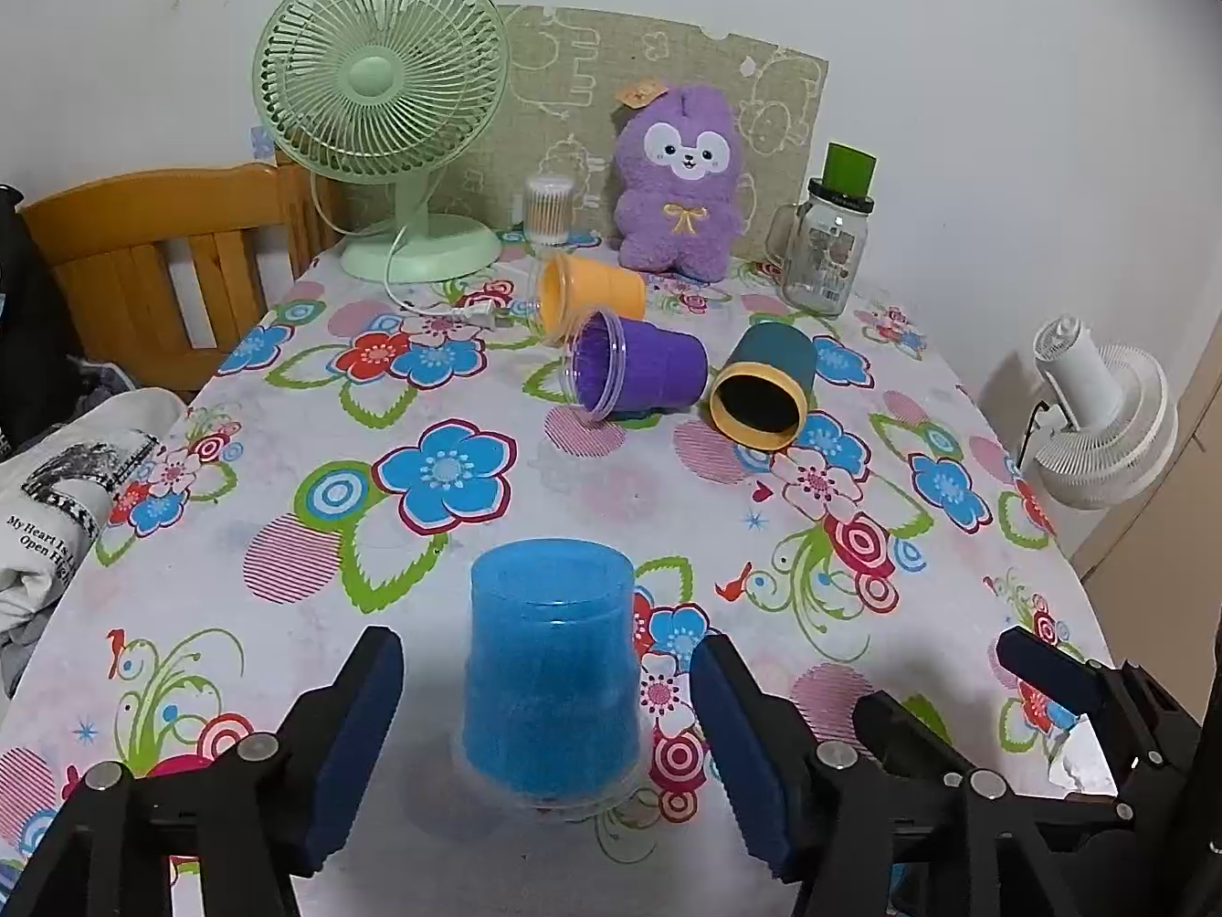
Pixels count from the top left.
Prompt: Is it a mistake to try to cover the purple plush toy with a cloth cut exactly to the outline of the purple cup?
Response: yes

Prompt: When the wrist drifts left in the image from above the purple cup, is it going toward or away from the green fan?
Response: toward

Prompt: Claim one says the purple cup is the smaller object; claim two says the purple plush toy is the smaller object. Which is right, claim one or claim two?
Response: claim one

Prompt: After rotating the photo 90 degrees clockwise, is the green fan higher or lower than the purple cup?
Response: higher

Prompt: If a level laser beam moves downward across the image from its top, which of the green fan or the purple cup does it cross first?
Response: the green fan

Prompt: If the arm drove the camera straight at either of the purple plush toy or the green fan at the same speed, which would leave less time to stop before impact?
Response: the green fan

